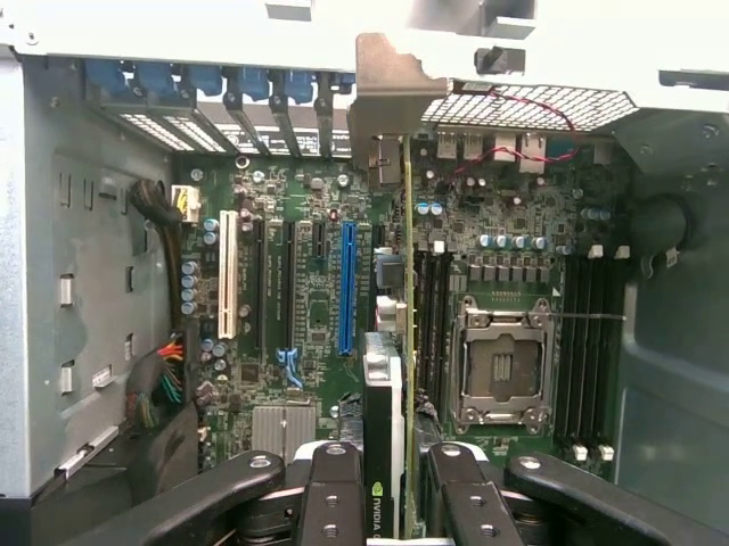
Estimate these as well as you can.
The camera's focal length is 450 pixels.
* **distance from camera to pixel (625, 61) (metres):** 0.171
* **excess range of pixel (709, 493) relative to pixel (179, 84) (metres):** 0.059
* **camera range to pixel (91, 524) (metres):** 0.187
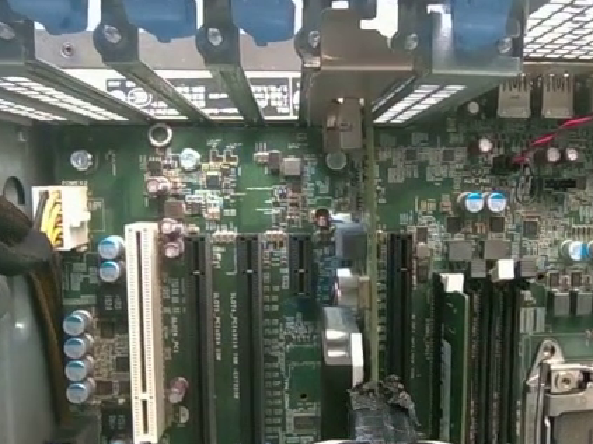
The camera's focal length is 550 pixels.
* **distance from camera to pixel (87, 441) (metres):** 0.217
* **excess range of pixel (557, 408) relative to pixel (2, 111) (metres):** 0.041
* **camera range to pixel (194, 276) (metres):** 0.222
